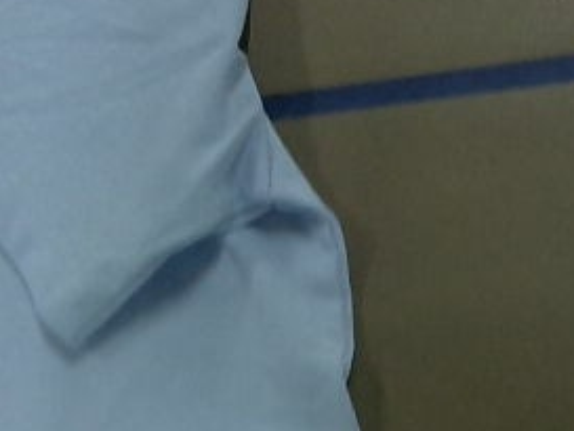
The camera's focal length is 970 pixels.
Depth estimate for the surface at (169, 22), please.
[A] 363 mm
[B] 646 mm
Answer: [A] 363 mm
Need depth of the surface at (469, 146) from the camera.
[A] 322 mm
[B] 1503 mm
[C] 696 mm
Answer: [A] 322 mm
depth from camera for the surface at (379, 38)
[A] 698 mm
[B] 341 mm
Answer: [B] 341 mm
